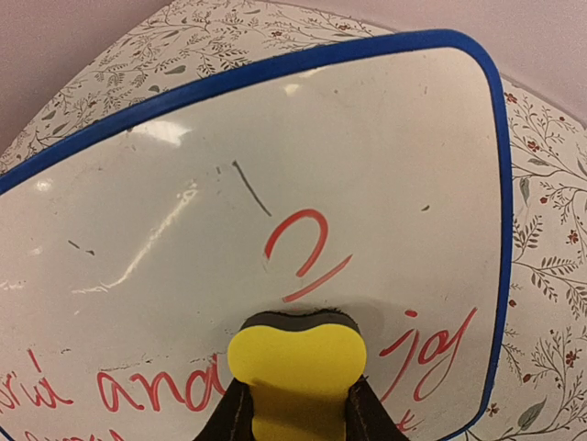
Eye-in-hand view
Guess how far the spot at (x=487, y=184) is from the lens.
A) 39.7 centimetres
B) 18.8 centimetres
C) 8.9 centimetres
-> C) 8.9 centimetres
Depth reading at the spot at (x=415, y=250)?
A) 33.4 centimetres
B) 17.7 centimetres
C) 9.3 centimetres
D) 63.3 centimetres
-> C) 9.3 centimetres
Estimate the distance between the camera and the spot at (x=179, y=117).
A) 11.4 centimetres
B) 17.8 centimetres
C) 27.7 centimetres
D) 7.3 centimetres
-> D) 7.3 centimetres
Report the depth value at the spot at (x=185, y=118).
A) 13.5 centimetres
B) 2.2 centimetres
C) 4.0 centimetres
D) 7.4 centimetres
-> D) 7.4 centimetres
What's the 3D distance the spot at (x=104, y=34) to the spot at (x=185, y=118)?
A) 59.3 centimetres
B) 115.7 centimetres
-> A) 59.3 centimetres
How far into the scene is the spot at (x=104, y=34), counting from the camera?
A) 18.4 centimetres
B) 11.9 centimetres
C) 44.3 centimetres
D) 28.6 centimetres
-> C) 44.3 centimetres
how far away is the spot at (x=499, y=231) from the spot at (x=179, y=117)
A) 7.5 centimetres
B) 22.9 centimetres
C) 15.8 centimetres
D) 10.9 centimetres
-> D) 10.9 centimetres
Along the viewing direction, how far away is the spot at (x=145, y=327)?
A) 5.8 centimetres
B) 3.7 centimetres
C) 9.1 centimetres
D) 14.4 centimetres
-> C) 9.1 centimetres
